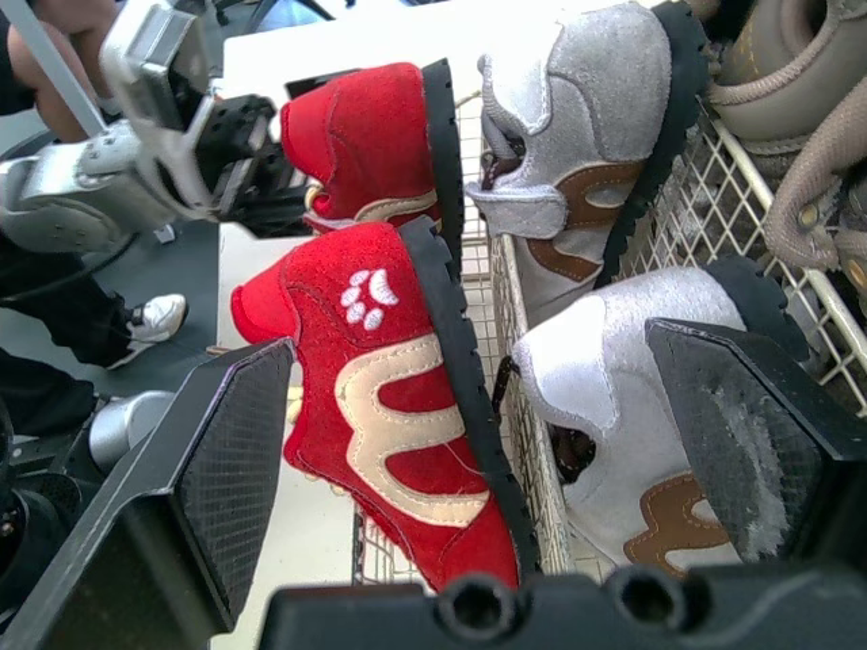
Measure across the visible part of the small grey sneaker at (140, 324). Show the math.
Real size ≈ 10.1 cm
Edge pixels: (131, 309), (152, 344)
Apparent size = sqrt((152 - 131)^2 + (344 - 309)^2) = 41 px
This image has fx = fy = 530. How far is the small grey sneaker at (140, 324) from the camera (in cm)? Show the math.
Distance from the camera = focal length * real size / apparent size = 530 * 10.1 / 41 = 130.6 cm
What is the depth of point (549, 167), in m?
0.18
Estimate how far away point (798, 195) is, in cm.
12.5
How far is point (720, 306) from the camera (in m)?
0.13
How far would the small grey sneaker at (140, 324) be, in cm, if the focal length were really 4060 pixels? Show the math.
Distance from the camera = focal length * real size / apparent size = 4060 * 10.1 / 41 = 1000.1 cm
